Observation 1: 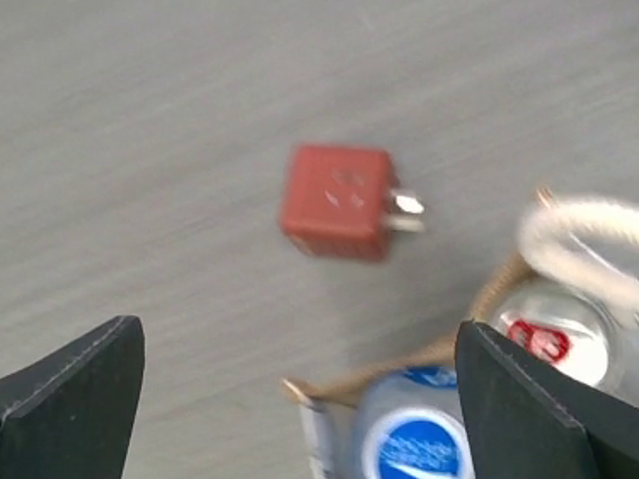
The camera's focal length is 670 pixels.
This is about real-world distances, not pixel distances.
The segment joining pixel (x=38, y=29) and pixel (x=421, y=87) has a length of thirty-two centimetres.
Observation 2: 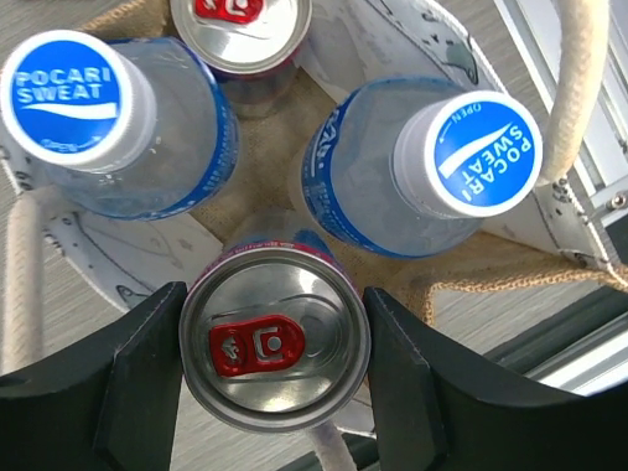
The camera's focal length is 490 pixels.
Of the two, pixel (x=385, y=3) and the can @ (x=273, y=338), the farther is pixel (x=385, y=3).
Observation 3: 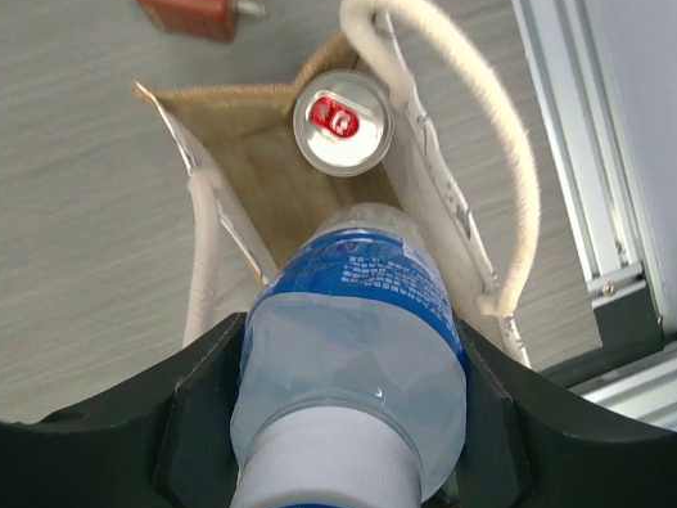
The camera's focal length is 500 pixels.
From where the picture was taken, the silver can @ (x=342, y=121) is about twenty-six centimetres away.
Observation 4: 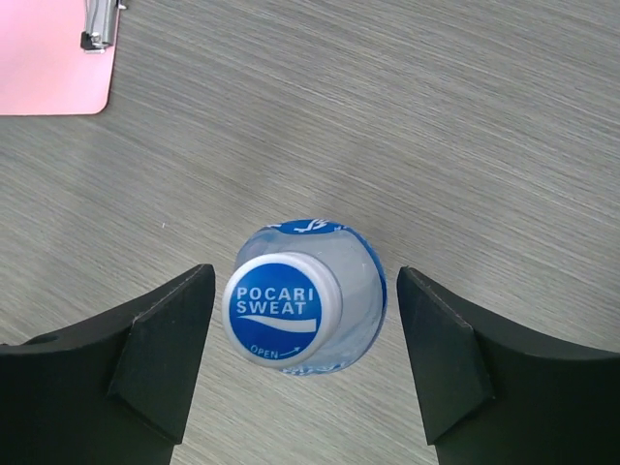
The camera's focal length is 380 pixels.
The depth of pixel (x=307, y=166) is thirty-one centimetres.
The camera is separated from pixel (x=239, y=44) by thirty-three centimetres.
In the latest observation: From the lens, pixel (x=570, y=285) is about twenty-eight centimetres away.
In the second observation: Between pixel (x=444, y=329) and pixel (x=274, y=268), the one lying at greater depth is pixel (x=444, y=329).
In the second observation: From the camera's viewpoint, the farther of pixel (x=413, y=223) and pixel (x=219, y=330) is pixel (x=413, y=223).
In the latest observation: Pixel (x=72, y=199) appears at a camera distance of thirty-four centimetres.
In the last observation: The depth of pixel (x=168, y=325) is ten centimetres.
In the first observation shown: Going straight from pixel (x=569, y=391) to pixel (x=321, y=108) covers thirty-eight centimetres.
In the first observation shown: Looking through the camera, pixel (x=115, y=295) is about forty-six centimetres away.
